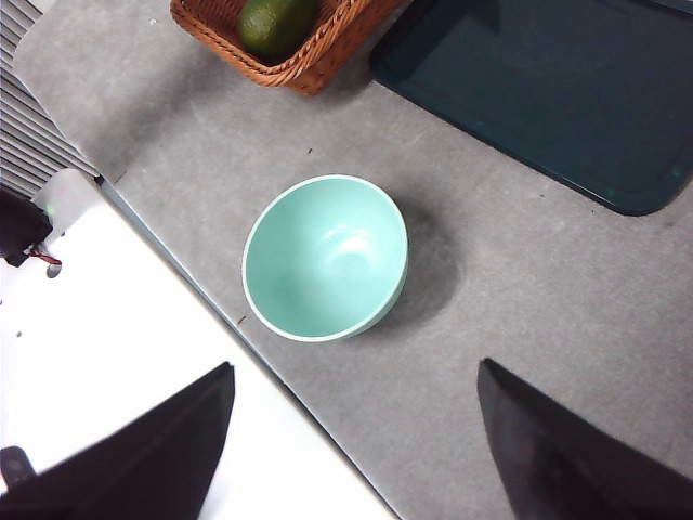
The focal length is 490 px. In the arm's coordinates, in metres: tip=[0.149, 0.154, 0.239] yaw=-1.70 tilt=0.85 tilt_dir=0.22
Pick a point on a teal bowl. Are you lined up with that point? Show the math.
Teal bowl: at (326, 258)
Spot straight below the gripper: (479, 437)
Error right in the image: about -0.104 m
Error up in the image: about 0.135 m
Image right, in the arm's axes = (cos(yaw), sin(yaw)) = (cos(-1.70), sin(-1.70)) = (-0.129, -0.992)
Image up, in the arm's axes = (-sin(yaw), cos(yaw)) = (0.992, -0.129)
Move = error right * image right + error up * image up = -0.104 * (-0.129, -0.992) + 0.135 * (0.992, -0.129) = (0.147, 0.086) m
Goal = tip + move = (0.149, 0.154) + (0.147, 0.086) = (0.296, 0.240) m
Length of the move = sqrt(0.147^2 + 0.086^2) = 0.170 m
Lined up (within 0.02 m)? 0.170 >= 0.02, so no
